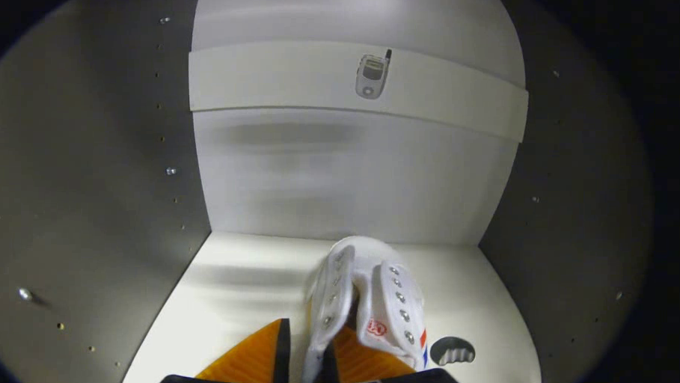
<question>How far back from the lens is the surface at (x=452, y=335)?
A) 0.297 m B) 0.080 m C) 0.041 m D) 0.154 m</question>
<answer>D) 0.154 m</answer>
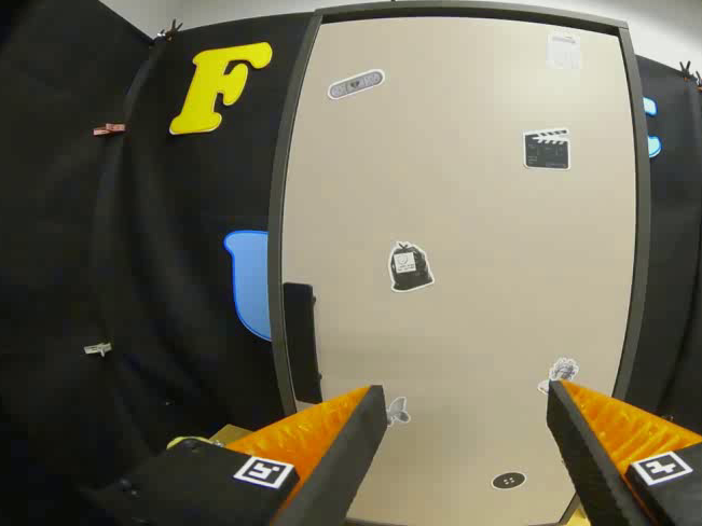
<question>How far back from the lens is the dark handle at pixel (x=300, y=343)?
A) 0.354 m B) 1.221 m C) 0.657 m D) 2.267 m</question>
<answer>A) 0.354 m</answer>
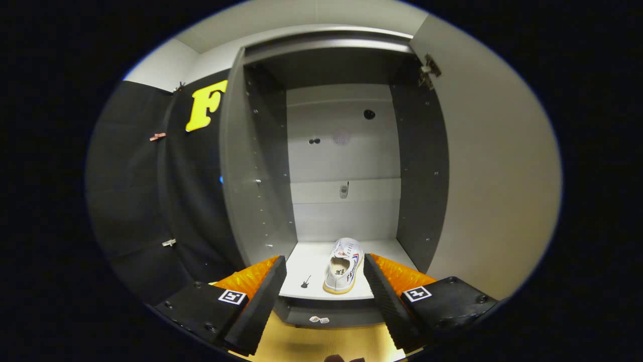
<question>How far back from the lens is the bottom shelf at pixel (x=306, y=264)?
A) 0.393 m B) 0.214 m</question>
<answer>A) 0.393 m</answer>
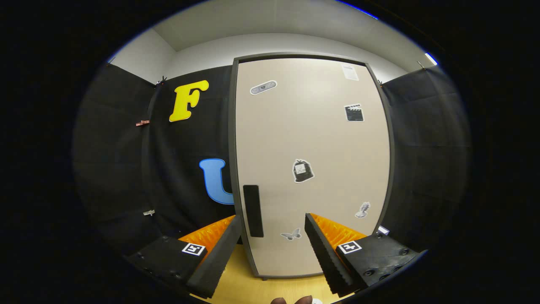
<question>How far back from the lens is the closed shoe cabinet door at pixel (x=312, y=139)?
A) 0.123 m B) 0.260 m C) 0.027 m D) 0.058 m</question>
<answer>B) 0.260 m</answer>
